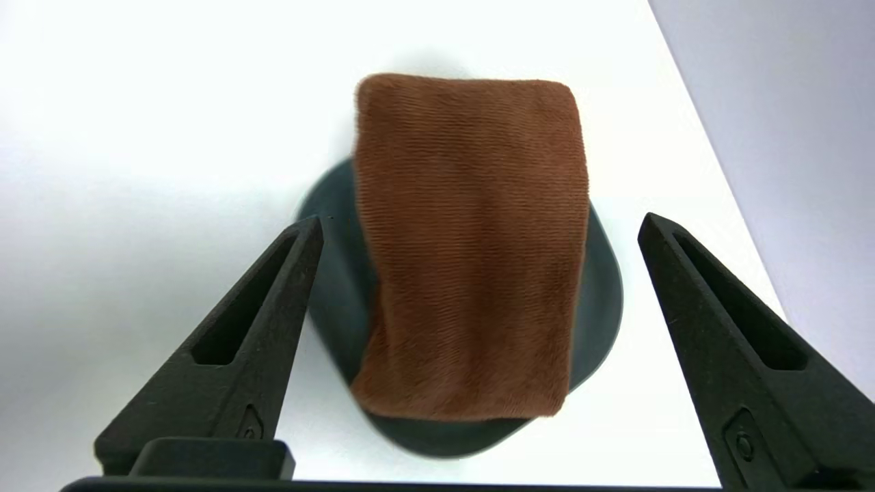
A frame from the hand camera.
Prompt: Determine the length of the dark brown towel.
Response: about 5in

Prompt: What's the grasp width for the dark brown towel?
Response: about 3in

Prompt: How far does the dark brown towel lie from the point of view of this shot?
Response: about 6in

